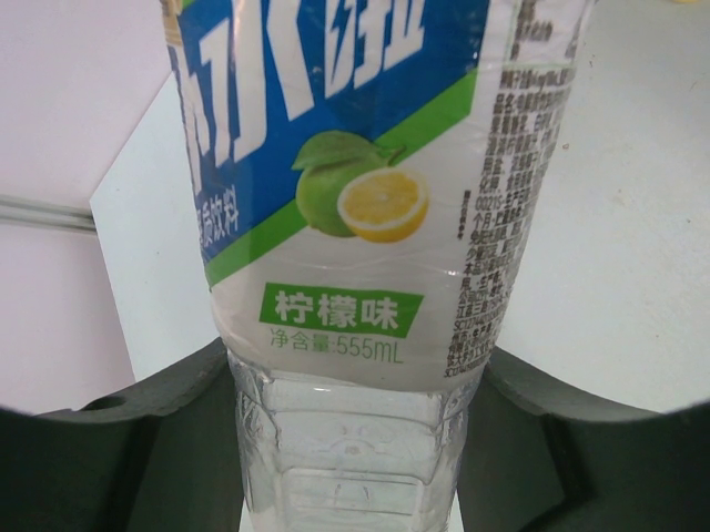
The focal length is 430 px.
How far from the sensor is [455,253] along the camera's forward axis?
0.071 metres

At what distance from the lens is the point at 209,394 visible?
3.39 inches

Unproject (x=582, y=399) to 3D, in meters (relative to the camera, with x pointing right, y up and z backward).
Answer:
(0.041, -0.024, -0.079)

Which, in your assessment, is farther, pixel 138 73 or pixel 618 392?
pixel 138 73

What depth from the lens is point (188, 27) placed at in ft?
0.203

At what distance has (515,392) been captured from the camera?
0.085 meters

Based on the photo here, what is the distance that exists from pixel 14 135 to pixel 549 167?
2.191 ft

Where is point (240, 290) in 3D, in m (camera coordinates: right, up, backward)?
(-0.022, -0.004, -0.079)

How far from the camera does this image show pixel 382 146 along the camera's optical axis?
63 millimetres

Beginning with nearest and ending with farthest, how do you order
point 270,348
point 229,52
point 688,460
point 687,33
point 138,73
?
point 688,460, point 229,52, point 270,348, point 687,33, point 138,73

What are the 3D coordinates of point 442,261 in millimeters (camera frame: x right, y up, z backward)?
(14, 1, -71)

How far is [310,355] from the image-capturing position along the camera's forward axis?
0.270 feet

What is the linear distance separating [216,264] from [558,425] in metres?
0.062

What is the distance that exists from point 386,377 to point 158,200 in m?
0.598

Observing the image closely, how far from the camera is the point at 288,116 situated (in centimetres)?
6.3

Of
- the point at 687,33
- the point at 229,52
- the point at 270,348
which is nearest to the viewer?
the point at 229,52

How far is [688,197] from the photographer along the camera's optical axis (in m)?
0.255

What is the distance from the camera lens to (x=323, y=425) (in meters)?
0.091

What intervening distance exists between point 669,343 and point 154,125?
648mm

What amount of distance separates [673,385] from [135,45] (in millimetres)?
664

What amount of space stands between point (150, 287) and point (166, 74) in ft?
0.980

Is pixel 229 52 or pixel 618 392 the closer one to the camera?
pixel 229 52

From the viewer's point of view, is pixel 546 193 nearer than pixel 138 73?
Yes
